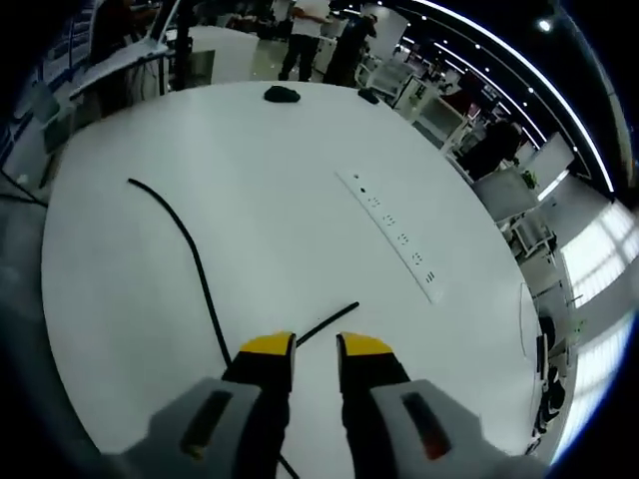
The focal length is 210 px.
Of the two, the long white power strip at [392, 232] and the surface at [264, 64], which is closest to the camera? Pretty sure it's the long white power strip at [392, 232].
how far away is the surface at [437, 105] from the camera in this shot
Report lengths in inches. About 56.8 in.
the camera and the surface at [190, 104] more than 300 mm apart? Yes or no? yes
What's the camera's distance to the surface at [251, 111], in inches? 16.0 in or so.
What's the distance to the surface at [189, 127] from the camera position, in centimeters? Roughly 32.1 cm.
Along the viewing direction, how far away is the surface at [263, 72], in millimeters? That's 2585 mm.
